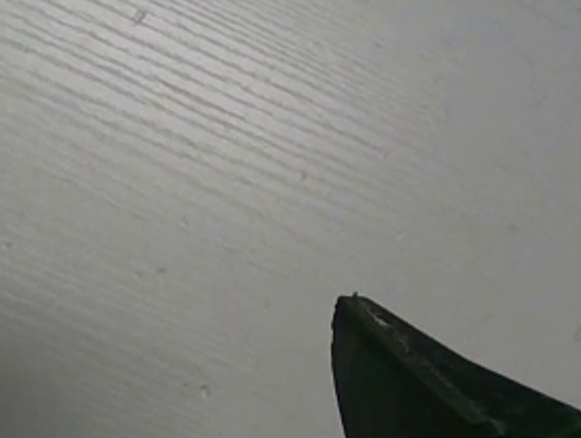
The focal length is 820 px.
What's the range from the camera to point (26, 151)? 0.247 meters.
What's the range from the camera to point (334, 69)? 0.283 meters.
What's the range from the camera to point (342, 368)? 0.146 meters.
